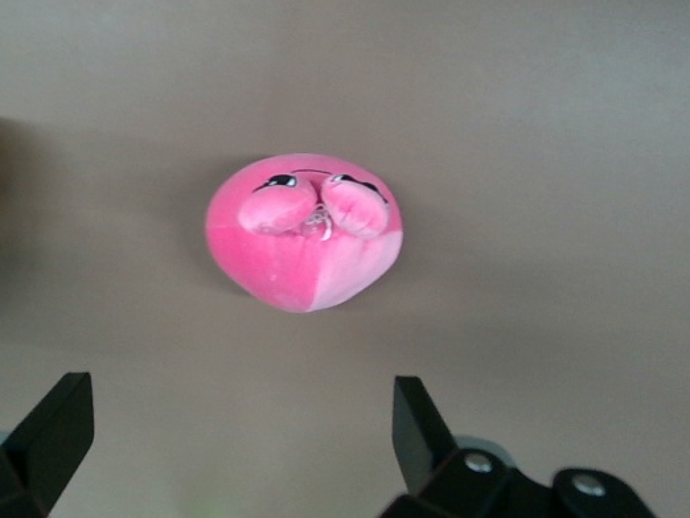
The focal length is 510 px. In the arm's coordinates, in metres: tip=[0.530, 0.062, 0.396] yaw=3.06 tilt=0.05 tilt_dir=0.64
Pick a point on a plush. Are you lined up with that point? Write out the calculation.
Plush: pixel (303, 227)
Going straight down, the gripper lands at: (278, 230)
Offset right in the picture ≈ 0.020 m
Offset up in the picture ≈ 0.005 m
Picture right, in the arm's axes = (cos(yaw), sin(yaw)) = (cos(3.06), sin(3.06)) = (-0.997, 0.082)
Picture up, in the arm's axes = (-sin(yaw), cos(yaw)) = (-0.082, -0.997)
Move = offset right × picture right + offset up × picture up = 0.020 × (-0.997, 0.082) + 0.005 × (-0.082, -0.997) = (-0.020, -0.003) m
New position = tip + move = (0.530, 0.062) + (-0.020, -0.003) = (0.510, 0.059) m
Length of the move = √((-0.020)² + (-0.003)²) = 0.02022 m
Lined up (within 0.02 m)? 0.02022 ≥ 0.02, so no
